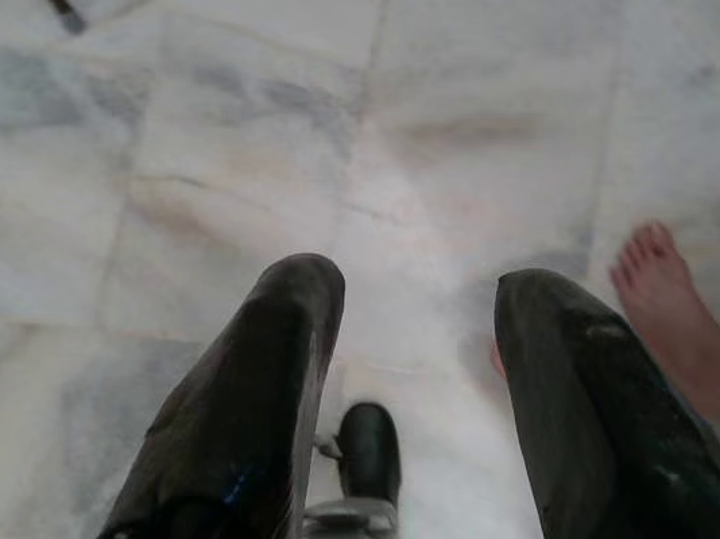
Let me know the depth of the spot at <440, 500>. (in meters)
0.641

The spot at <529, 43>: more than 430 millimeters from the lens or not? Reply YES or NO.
YES

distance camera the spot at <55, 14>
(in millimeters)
770

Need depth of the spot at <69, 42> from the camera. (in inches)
29.8

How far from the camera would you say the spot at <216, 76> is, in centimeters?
72.7

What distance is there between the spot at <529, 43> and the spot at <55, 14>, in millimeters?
680

